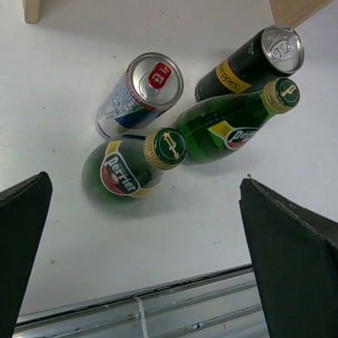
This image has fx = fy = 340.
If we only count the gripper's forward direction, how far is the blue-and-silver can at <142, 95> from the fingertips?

13.0cm.

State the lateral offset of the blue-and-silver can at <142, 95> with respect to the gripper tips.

0.9cm left.

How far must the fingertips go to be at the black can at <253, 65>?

23.9cm.

